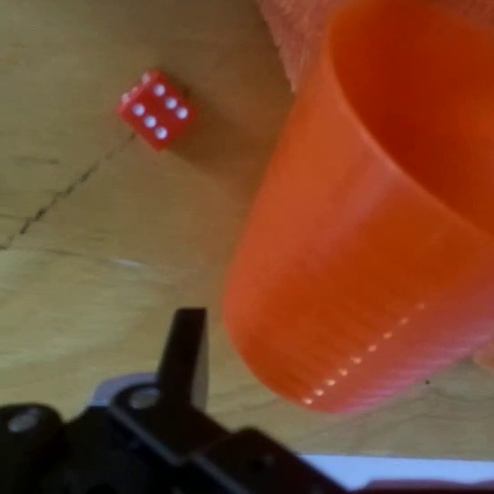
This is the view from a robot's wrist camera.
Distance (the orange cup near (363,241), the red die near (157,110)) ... 73 millimetres
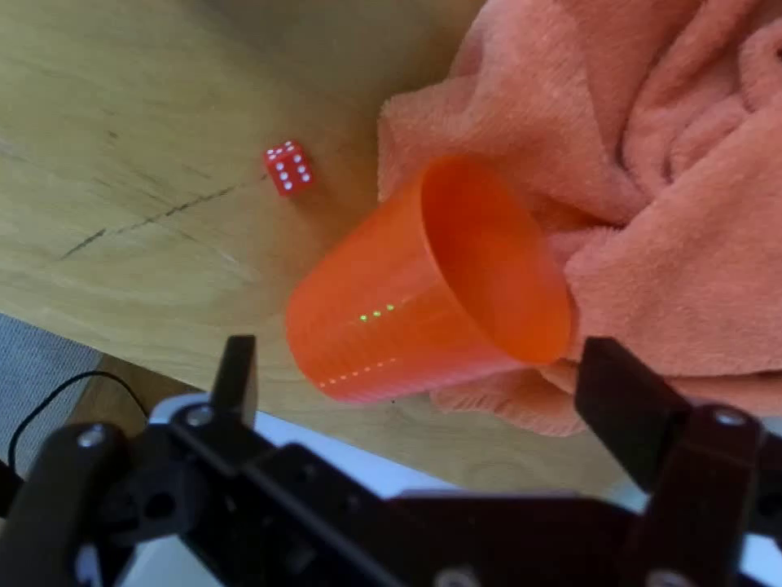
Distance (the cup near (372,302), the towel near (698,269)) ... 106 millimetres
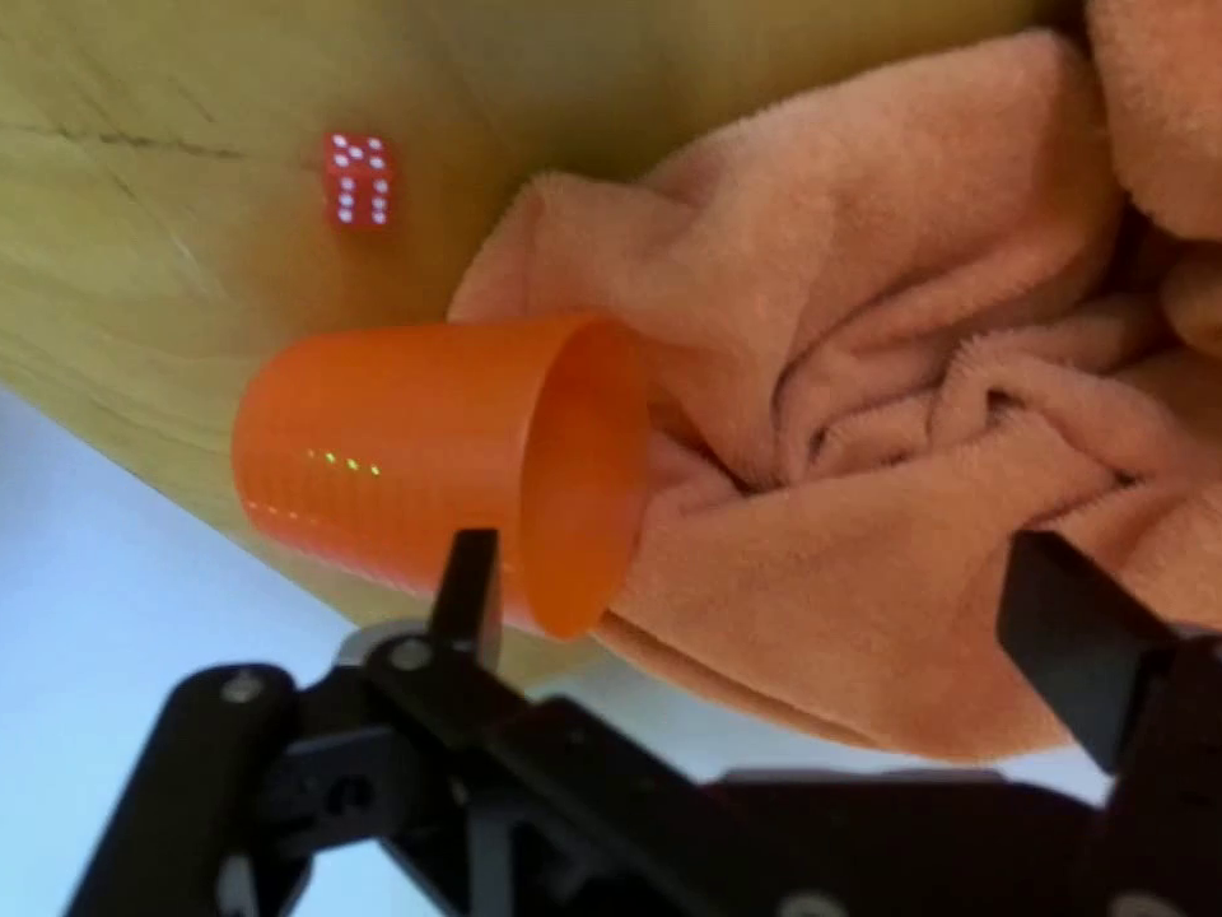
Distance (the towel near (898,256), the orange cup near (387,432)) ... 134 millimetres
